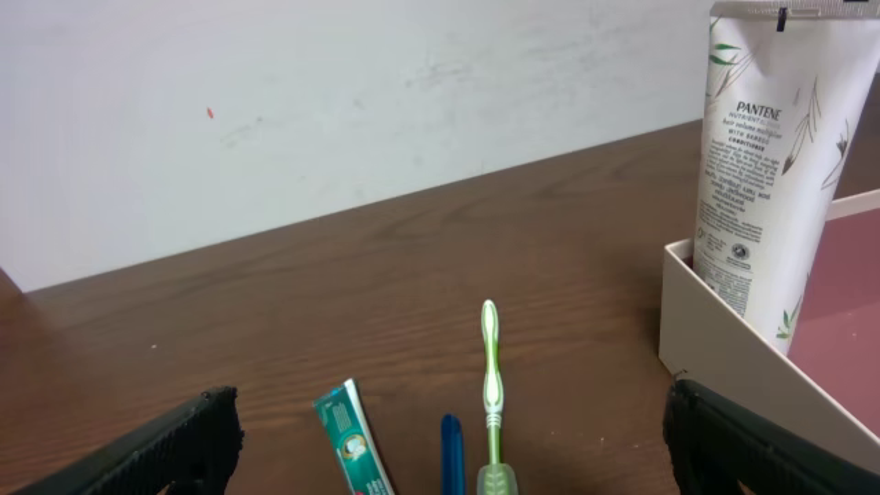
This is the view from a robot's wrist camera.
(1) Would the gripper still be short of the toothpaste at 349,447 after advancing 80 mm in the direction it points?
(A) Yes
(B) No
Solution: (A)
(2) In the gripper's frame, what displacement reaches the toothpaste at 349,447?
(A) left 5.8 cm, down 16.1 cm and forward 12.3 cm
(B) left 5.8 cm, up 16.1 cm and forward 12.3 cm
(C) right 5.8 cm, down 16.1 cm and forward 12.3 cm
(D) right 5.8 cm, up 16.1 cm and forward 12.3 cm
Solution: (A)
